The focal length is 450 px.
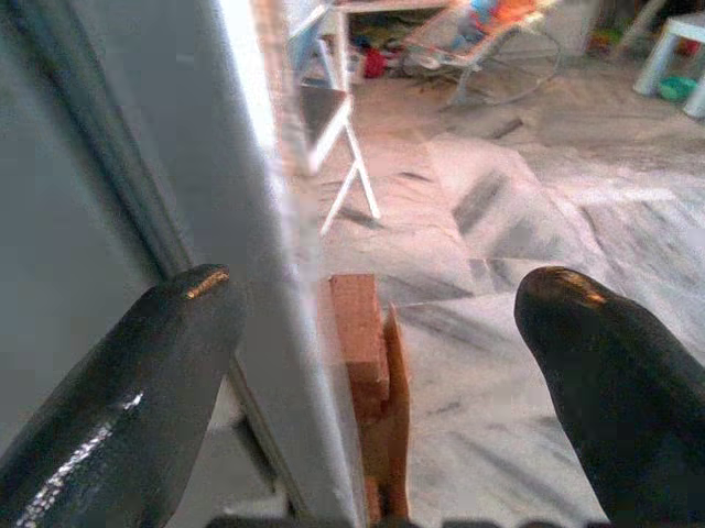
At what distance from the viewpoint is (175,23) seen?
9.1 cm

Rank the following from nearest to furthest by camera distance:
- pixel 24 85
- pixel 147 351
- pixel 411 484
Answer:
pixel 147 351 → pixel 24 85 → pixel 411 484

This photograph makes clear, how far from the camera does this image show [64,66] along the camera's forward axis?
9.3 cm

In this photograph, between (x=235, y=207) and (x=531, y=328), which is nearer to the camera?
(x=531, y=328)

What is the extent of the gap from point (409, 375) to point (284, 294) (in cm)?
80.0

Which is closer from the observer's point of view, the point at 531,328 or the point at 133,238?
the point at 531,328

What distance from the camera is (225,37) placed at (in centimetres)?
9.6

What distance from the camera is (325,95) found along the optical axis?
0.993 m

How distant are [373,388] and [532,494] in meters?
0.315

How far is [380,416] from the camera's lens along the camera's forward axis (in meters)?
0.818

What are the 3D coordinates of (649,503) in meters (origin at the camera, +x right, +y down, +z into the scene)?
(0.041, 0.034, 0.063)

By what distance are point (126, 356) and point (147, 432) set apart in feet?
0.037

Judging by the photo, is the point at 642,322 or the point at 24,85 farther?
the point at 24,85

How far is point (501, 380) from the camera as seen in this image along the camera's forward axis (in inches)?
35.06

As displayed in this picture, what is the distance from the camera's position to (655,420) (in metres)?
0.062

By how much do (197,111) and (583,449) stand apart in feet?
0.342

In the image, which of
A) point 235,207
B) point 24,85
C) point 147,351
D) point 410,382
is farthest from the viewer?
point 410,382

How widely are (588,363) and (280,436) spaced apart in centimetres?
17.1

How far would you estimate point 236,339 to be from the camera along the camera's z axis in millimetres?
101

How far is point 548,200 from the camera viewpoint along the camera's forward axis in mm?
1303

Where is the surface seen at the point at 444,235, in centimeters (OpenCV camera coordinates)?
(23.6, -7.3, 120.0)

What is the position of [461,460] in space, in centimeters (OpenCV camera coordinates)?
(18.5, 34.7, 78.8)

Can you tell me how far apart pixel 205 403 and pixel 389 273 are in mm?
1025
